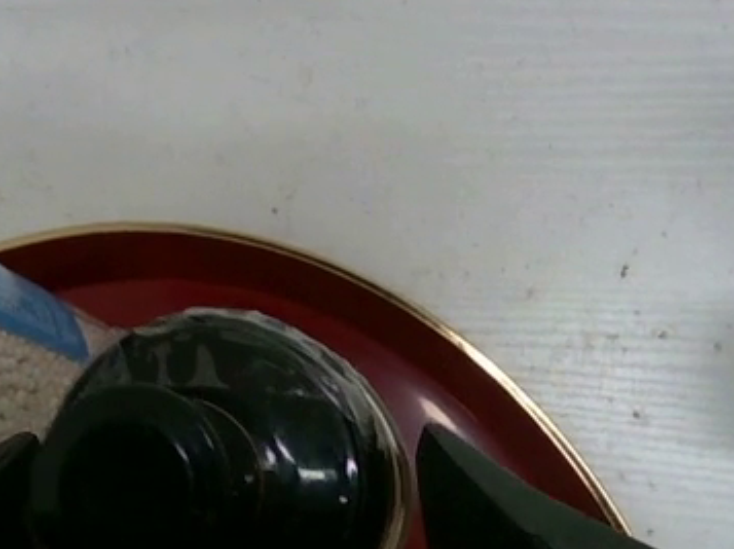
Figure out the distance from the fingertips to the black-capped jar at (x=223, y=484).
5.5 centimetres.
